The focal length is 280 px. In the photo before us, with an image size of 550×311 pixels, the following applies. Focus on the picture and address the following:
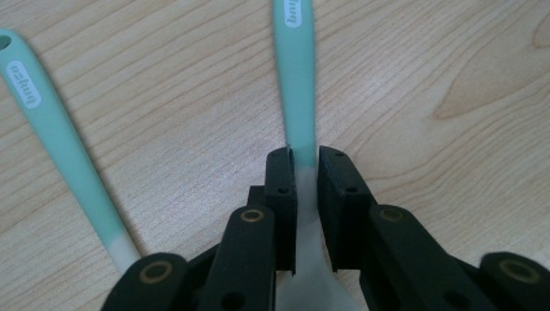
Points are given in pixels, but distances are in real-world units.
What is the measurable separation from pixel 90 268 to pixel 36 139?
60 mm

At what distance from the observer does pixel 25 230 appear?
11.3 centimetres

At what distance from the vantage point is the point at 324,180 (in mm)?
87

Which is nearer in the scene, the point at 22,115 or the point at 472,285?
the point at 472,285

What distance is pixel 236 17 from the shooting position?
0.129 metres

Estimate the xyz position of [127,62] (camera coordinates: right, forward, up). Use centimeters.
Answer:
(-6.7, 12.6, 4.2)

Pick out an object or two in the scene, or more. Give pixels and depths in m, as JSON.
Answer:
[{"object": "mint-handled utensil", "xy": [295, 71], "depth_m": 0.117}]

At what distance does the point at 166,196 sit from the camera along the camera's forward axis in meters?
0.114

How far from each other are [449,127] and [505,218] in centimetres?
4.1

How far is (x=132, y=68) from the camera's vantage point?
4.94 inches

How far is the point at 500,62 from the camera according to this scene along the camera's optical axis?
0.122 m

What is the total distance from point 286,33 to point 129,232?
104 millimetres

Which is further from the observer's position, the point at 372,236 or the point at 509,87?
the point at 509,87

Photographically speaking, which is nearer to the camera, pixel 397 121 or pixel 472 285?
pixel 472 285

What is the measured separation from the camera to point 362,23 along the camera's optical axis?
0.127 m

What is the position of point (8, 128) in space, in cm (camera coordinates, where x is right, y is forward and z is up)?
(-11.6, 12.1, 1.2)

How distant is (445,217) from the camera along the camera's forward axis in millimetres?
110

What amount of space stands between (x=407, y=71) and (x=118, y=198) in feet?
0.437
